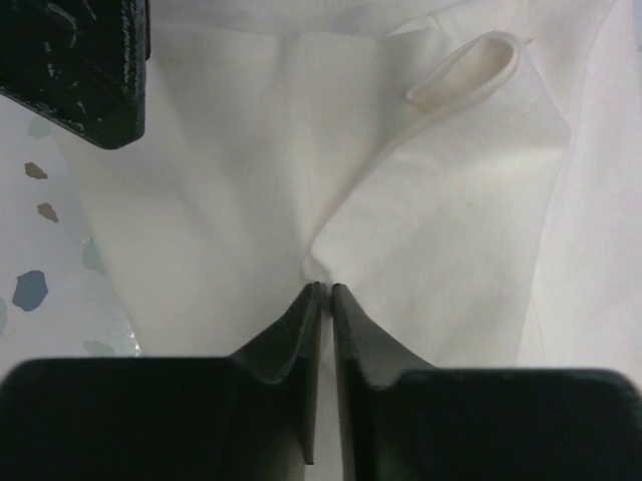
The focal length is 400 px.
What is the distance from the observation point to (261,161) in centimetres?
16.5

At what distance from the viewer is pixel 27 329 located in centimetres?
15.1

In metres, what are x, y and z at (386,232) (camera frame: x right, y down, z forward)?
(0.024, -0.006, 0.164)

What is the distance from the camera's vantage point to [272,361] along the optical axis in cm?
7.8

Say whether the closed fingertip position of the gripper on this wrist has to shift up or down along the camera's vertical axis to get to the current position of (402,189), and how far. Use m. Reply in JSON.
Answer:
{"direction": "up", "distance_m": 0.042}

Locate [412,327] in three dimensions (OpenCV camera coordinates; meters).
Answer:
(0.035, 0.034, 0.167)

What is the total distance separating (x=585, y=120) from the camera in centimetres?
19.3

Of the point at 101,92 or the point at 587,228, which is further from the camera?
the point at 587,228

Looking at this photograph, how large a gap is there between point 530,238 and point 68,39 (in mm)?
180

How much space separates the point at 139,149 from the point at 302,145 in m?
0.07

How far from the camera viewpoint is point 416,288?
0.547 ft

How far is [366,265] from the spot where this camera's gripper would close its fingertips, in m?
0.02

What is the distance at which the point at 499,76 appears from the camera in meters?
0.15

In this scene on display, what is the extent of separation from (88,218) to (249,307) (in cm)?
7.2

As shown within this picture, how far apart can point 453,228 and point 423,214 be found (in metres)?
0.01

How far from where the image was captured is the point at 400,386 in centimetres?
3.8

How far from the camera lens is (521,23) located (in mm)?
187

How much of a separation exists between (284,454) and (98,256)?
12.8 cm

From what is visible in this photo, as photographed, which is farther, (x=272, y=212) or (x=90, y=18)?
(x=272, y=212)

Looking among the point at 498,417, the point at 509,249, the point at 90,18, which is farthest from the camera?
the point at 509,249

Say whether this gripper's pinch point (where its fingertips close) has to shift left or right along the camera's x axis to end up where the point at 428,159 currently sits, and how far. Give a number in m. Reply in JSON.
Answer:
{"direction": "right", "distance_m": 0.043}

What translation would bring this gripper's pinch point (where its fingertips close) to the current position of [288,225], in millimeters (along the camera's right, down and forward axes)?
(-15, -27, 15)

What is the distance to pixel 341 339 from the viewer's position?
3.87 inches

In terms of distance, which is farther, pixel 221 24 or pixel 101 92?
pixel 221 24

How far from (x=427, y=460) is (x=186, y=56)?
6.86 inches

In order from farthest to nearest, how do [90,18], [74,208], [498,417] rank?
[74,208], [90,18], [498,417]

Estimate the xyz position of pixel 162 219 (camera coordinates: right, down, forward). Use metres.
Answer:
(-0.067, -0.011, 0.158)
